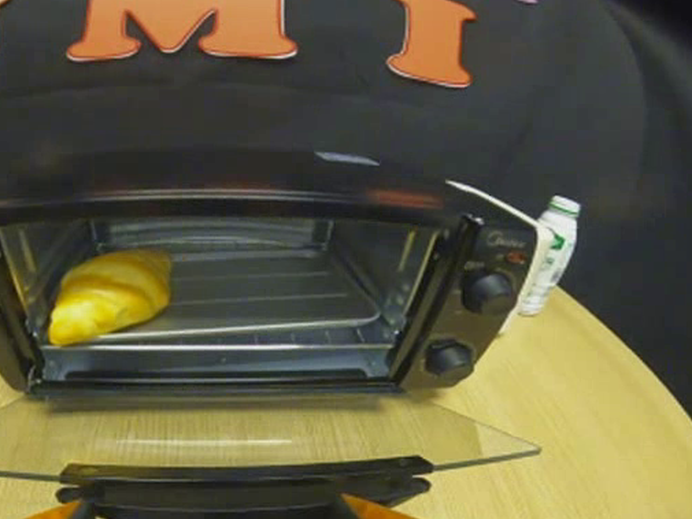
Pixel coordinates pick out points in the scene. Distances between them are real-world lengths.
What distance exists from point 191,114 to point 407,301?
1.806 feet

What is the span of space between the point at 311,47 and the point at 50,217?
0.603m

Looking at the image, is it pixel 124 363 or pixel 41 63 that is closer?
pixel 124 363

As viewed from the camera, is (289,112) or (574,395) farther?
(289,112)

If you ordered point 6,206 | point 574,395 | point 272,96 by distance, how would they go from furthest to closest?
point 272,96
point 574,395
point 6,206

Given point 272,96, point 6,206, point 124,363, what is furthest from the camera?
point 272,96

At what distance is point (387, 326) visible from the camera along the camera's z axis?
33.5cm

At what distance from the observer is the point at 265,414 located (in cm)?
33.1

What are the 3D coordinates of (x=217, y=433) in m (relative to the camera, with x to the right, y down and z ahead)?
(-0.093, 0.149, 0.301)

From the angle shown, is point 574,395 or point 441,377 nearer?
point 441,377

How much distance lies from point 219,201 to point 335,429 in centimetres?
22.3

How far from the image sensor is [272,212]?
0.774 feet

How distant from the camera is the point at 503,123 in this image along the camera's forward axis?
79.0 centimetres

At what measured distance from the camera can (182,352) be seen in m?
0.284

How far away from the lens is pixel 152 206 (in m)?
0.216

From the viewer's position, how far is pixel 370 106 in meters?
0.731

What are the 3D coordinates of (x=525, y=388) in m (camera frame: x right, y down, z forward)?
(0.201, 0.141, 0.440)

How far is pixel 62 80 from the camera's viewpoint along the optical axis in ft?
1.898

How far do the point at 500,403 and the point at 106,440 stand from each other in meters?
0.359

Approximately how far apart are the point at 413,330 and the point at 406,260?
56 mm

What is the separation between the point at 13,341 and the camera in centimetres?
23.1

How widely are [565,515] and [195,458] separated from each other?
308mm

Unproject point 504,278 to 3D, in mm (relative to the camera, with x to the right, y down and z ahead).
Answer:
(107, 9, 288)
